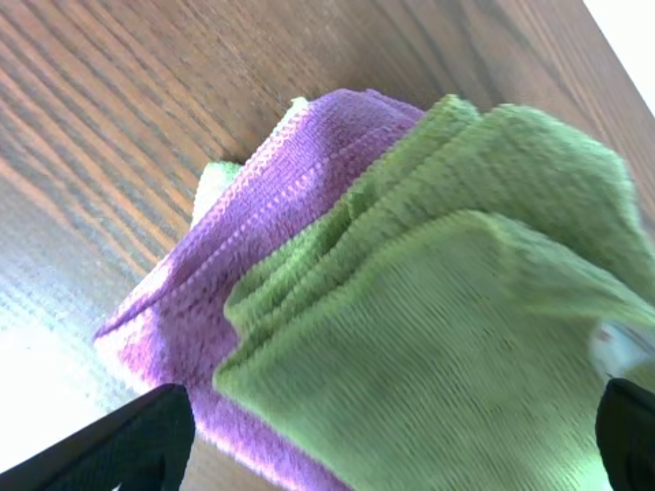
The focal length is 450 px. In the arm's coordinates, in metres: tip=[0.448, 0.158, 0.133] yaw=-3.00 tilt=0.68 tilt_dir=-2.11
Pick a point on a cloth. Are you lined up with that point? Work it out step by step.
Cloth: pixel (408, 363)
Spot straight below the gripper: (331, 372)
Offset right in the picture ≈ 0.020 m
Offset up in the picture ≈ 0.002 m
Picture right, in the arm's axes = (cos(yaw), sin(yaw)) = (cos(-3.00), sin(-3.00)) = (-0.990, -0.141)
Picture up, in the arm's axes = (-sin(yaw), cos(yaw)) = (0.141, -0.990)
Move = offset right * picture right + offset up * picture up = 0.020 * (-0.990, -0.141) + 0.002 * (0.141, -0.990) = (-0.020, -0.005) m
New position = tip + move = (0.448, 0.158) + (-0.020, -0.005) = (0.428, 0.153) m
Length of the move = sqrt((-0.020)^2 + (-0.005)^2) = 0.021 m
Lined up (within 0.02 m)? 0.021 >= 0.02, so no
